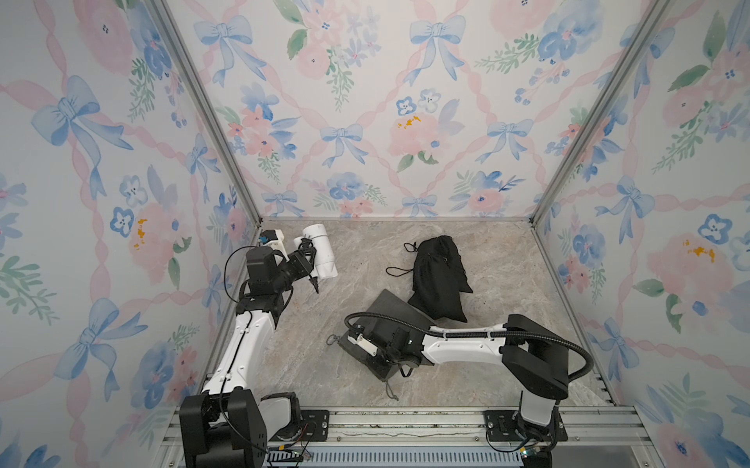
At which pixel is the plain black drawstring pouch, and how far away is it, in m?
(447, 250), 1.026 m
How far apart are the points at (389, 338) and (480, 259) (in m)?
0.593
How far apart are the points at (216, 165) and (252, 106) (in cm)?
23.6
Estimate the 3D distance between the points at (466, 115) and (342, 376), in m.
0.885
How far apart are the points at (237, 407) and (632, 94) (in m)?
1.163
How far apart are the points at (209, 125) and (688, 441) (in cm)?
149.1
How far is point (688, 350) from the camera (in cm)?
63.5
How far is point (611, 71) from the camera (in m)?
0.823
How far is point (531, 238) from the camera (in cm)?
117.7
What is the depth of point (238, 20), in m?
0.737
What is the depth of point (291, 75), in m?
0.838
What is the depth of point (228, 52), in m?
0.786
